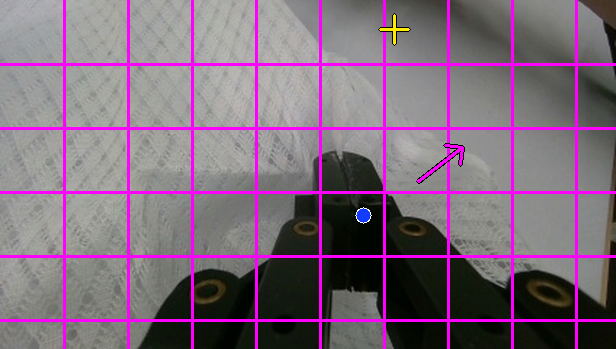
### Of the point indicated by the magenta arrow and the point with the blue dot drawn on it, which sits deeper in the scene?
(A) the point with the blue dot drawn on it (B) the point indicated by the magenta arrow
B

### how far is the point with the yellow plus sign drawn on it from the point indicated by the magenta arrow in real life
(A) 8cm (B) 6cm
A

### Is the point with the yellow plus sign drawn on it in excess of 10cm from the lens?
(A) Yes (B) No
A

